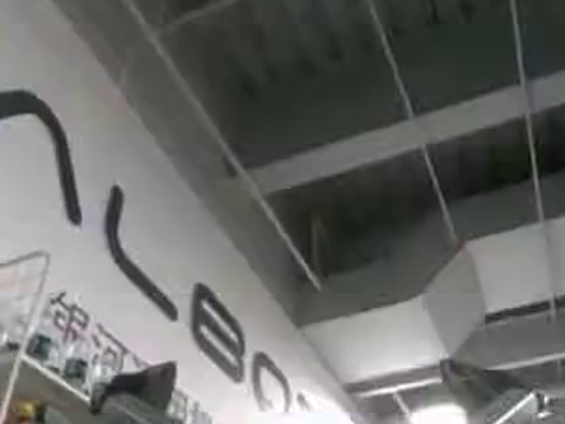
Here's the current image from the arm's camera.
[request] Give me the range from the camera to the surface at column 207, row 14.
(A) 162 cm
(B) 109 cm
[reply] B
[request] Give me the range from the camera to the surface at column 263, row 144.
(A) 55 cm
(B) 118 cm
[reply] B
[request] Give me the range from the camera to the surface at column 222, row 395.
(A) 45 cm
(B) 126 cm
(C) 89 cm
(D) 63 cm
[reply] C
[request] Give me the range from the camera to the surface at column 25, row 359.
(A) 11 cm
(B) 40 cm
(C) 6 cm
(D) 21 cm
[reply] B
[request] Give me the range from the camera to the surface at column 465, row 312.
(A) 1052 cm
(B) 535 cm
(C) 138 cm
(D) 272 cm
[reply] C
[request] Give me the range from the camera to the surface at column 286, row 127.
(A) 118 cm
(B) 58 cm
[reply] A
